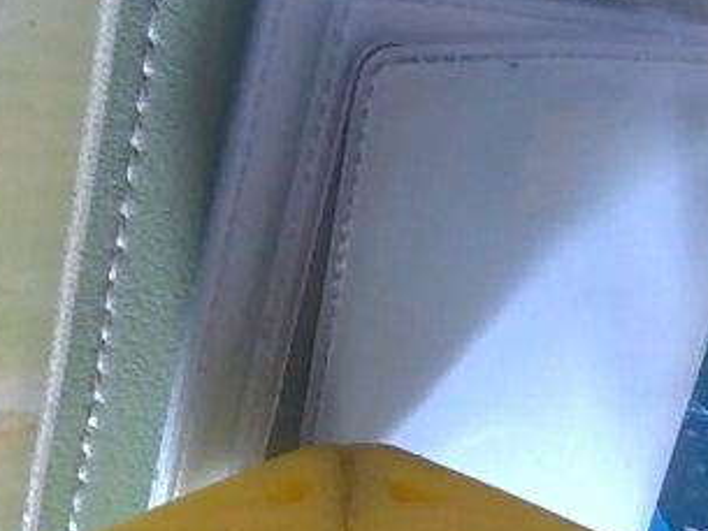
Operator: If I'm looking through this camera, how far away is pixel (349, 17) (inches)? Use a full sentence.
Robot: Pixel (349, 17) has a depth from the camera of 3.0 in.
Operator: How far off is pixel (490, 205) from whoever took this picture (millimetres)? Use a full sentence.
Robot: In camera coordinates, pixel (490, 205) has a depth of 94 mm.
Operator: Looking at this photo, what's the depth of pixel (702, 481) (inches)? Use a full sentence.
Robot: Looking through the camera, pixel (702, 481) is about 5.1 in away.
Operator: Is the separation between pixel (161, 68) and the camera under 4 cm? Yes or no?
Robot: No.
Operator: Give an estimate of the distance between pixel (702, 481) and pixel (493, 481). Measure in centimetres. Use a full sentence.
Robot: The distance separating pixel (702, 481) and pixel (493, 481) is roughly 3.4 cm.
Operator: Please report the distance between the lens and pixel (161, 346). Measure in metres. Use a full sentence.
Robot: The distance between the lens and pixel (161, 346) is 0.086 m.
